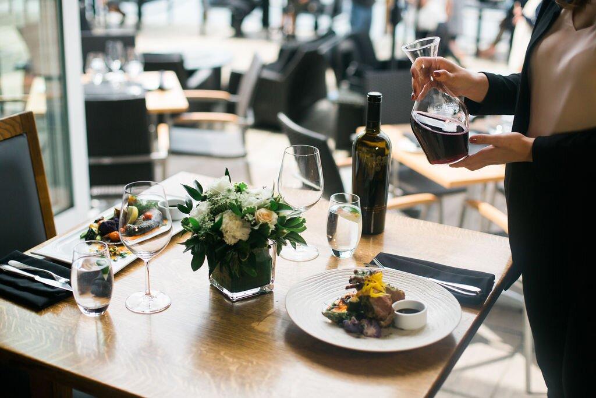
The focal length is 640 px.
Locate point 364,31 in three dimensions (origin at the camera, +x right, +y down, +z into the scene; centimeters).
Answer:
(58, -146, 555)

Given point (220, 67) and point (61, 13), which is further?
point (220, 67)

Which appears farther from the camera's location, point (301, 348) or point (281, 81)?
point (281, 81)

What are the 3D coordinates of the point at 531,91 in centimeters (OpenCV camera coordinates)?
(54, -25, 146)

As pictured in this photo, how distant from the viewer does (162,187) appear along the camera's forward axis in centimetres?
124

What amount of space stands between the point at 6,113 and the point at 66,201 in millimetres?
595

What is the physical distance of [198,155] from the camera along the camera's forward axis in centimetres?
371

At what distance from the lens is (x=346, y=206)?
4.78 ft

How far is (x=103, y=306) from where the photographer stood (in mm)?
1208

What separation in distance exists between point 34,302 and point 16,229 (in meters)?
0.49

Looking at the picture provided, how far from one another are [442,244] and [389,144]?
0.93ft

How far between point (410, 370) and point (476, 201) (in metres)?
1.71

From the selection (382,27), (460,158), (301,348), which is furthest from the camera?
(382,27)

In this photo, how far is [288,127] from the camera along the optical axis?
93.5 inches

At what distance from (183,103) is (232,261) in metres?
2.45

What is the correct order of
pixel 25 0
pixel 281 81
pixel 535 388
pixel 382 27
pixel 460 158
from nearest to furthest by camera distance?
pixel 460 158 → pixel 535 388 → pixel 25 0 → pixel 281 81 → pixel 382 27

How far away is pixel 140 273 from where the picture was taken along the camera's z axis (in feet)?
4.61

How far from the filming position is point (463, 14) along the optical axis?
7.67m

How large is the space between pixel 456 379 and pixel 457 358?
4.31 ft

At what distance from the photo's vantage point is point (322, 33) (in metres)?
6.41

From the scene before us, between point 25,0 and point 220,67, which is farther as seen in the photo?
point 220,67

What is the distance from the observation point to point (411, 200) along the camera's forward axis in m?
2.47

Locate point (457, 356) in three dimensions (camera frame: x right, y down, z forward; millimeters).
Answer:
(290, 286, 1153)
